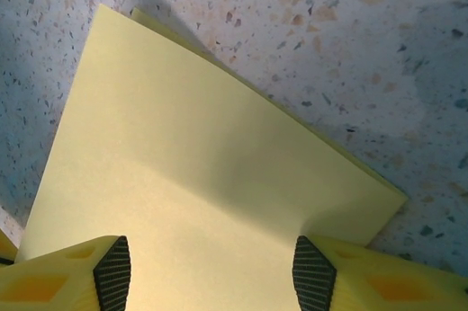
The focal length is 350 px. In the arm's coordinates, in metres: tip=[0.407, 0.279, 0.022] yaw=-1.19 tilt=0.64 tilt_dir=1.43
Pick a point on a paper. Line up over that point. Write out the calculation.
Paper: at (207, 164)
Going straight down, the gripper lands at: (234, 235)
Offset right in the picture ≈ -0.008 m
Offset up in the picture ≈ 0.020 m
Picture right, in the arm's axes = (cos(yaw), sin(yaw)) = (cos(-1.19), sin(-1.19)) = (0.372, -0.928)
Picture up, in the arm's axes = (-sin(yaw), cos(yaw)) = (0.928, 0.372)
Move = offset right × picture right + offset up × picture up = -0.008 × (0.372, -0.928) + 0.020 × (0.928, 0.372) = (0.016, 0.015) m
Target = tip + move = (0.407, 0.279) + (0.016, 0.015) = (0.423, 0.294) m
Length of the move = √(0.016² + 0.015²) = 0.022 m
Lined up to begin with (within 0.02 m)? 0.022 ≥ 0.02, so no
